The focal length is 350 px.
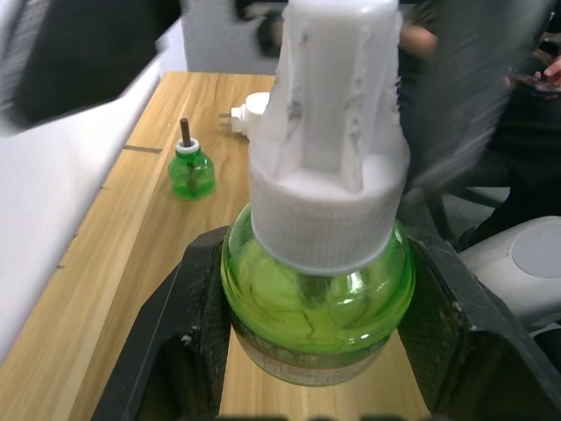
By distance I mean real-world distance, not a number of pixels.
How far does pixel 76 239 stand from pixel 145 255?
6.3cm

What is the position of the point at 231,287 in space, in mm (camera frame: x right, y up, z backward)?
(-10, -15, -68)

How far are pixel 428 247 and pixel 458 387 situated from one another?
2.7cm

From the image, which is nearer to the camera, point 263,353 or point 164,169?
point 263,353

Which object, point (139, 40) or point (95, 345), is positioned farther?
point (95, 345)

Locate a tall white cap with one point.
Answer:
(337, 105)

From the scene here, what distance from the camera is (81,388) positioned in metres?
0.213

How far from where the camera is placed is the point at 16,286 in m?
0.238

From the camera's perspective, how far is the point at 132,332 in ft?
0.195

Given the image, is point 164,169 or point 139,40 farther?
point 164,169

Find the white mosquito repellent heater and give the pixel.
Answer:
(251, 109)

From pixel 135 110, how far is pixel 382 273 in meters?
0.437

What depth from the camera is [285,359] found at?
0.066 metres

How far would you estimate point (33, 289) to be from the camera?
0.256 meters

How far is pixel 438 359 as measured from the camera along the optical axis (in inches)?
2.53

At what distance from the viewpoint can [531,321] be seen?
11.90 inches

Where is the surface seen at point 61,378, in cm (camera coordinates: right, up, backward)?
(-14.0, -10.8, -21.7)

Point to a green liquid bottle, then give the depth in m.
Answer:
[316,299], 0.061 m

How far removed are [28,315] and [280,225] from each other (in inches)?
11.04

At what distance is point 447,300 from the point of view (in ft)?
0.202
